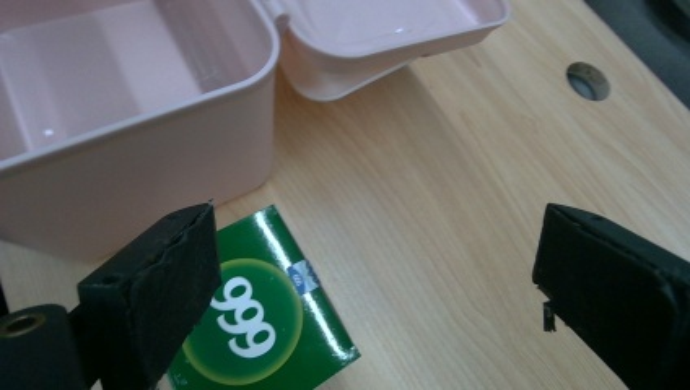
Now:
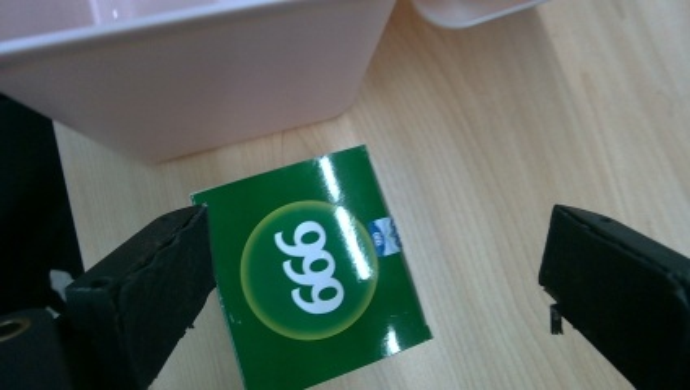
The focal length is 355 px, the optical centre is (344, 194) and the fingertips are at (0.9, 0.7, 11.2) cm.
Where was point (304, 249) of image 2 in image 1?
[234, 302]
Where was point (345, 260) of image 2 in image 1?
[273, 304]
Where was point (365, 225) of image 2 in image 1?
[284, 270]
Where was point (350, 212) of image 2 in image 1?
[270, 262]
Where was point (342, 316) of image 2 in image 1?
[278, 353]
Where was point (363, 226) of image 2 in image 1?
[283, 272]
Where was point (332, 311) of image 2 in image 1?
[268, 351]
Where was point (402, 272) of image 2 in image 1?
[324, 304]
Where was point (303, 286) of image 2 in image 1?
[238, 335]
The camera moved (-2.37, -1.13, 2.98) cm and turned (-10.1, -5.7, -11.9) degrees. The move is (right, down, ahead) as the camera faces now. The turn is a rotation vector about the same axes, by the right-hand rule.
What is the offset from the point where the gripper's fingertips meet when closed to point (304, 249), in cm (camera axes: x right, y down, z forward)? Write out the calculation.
In image 1: (234, 302)
Lens distortion: small
Corrected for the turn = (234, 302) rotated by (10.1, 5.7, 11.9) degrees = (262, 215)
Disparity in x = 262 - 304 = -42 px
Pixels from centre = 262 - 344 = -82 px
Depth = (focal length · move right - pixels from centre · move ahead) / disparity = (355 · (-2.37) - (-82) · 2.98) / (-42) = (-841.35 - (-244.36)) / (-42) = -596.99 / (-42) = 14.2 cm
Right of the camera = (x - centre x) · depth / focal length = (304 - 344) · 14.2 / 355 = -1.6 cm
Down from the camera = (y - centre y) · depth / focal length = (249 - 194) · 14.2 / 355 = 2.2 cm
Offset = (right, down, depth) - fingertips = (-1.6, 2.2, 14.2) - (0.9, 0.7, 11.2) = (-2.5, 1.5, 3.0) cm
Between the fingers? no
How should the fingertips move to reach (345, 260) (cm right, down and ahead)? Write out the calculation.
In image 1: (273, 304)
Lens distortion: small
Corrected for the turn = (273, 304) rotated by (10.1, 5.7, 11.9) degrees = (297, 225)
Disparity in x = 297 - 345 = -48 px
Pixels from centre = 297 - 344 = -47 px
Depth = (focal length · move right - pixels from centre · move ahead) / disparity = (355 · (-2.37) - (-47) · 2.98) / (-48) = (-841.35 - (-140.06)) / (-48) = -701.29 / (-48) = 14.6 cm
Right of the camera = (x - centre x) · depth / focal length = (345 - 344) · 14.6 / 355 = 0.0 cm
Down from the camera = (y - centre y) · depth / focal length = (260 - 194) · 14.6 / 355 = 2.7 cm
Offset = (right, down, depth) - fingertips = (0.0, 2.7, 14.6) - (0.9, 0.7, 11.2) = (-0.9, 2.0, 3.4) cm
Between the fingers? no
